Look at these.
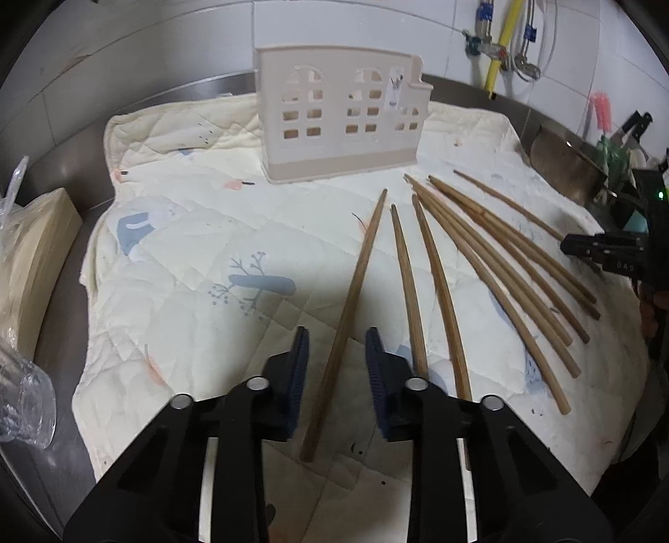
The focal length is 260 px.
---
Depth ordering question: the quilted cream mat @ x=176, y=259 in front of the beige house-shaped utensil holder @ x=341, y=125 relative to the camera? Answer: Yes
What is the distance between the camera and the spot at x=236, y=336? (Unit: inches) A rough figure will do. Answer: 6 inches
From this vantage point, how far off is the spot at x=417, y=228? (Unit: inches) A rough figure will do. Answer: 9 inches
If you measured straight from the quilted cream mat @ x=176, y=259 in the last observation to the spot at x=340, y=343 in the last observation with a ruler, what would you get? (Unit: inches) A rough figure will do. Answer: 6 inches
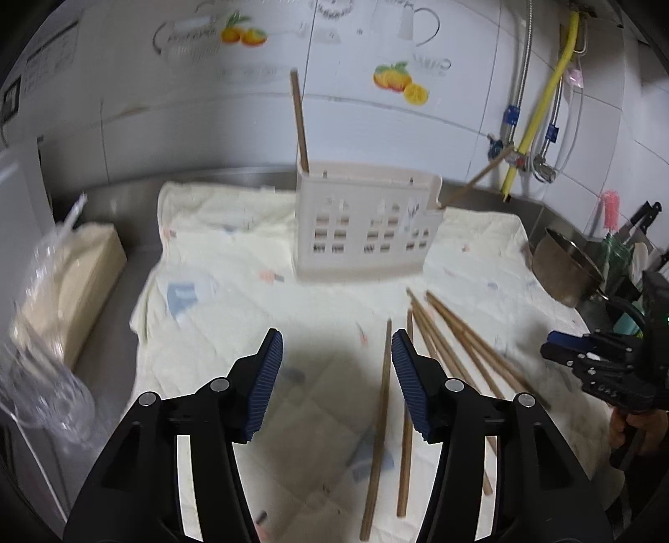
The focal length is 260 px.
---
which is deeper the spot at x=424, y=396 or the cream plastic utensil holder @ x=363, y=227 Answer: The cream plastic utensil holder @ x=363, y=227
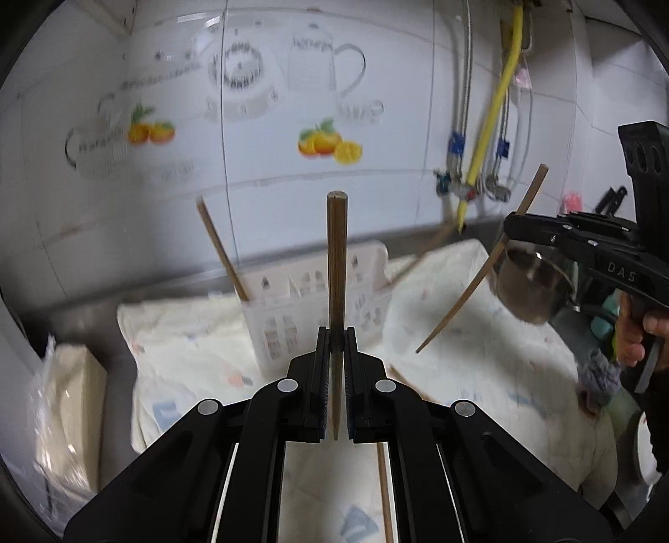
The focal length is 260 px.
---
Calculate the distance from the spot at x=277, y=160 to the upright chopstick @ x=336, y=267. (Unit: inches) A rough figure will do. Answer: 11 inches
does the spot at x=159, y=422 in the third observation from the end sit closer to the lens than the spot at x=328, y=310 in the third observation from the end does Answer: Yes
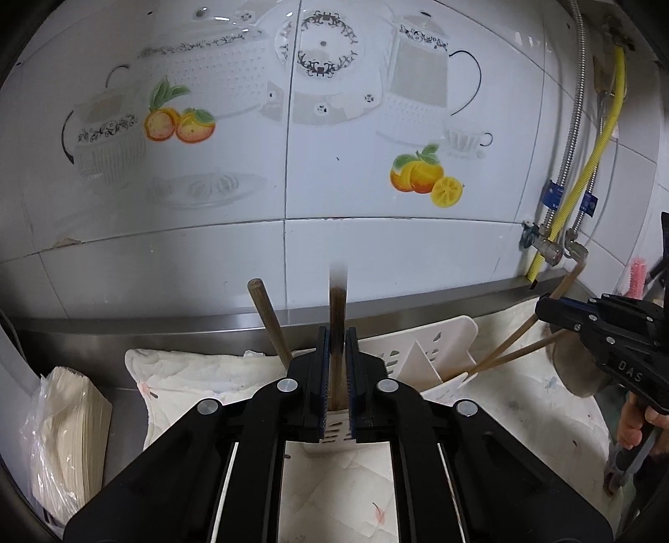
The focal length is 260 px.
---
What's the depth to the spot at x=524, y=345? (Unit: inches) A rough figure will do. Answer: 16 inches
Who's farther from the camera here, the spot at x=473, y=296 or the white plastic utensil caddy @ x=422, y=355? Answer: The spot at x=473, y=296
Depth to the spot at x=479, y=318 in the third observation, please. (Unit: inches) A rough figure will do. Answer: 17 inches
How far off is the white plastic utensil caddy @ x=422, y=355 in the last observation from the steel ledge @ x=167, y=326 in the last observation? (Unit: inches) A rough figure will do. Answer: 11 inches
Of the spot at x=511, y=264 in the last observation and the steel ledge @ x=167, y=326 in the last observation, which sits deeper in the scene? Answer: The spot at x=511, y=264 in the last observation
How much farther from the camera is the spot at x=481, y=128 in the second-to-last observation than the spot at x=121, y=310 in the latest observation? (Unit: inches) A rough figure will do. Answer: 7 inches
